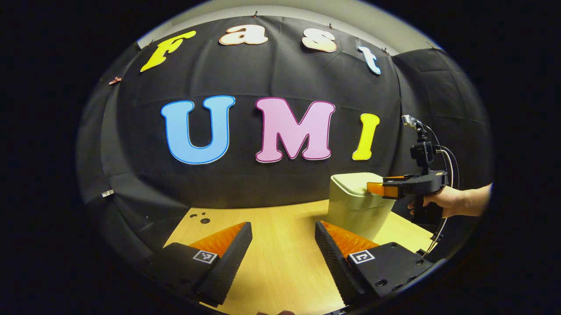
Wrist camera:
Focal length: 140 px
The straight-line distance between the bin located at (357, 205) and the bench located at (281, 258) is 32.7 cm.
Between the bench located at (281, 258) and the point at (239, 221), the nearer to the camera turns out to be the bench located at (281, 258).
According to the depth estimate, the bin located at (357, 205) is 31.9 cm from the camera.
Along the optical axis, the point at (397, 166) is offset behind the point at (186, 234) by 30.0 cm.
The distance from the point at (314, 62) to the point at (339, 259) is 72.7 cm.
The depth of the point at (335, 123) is 56.8 cm.
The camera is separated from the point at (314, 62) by 47.2 cm.
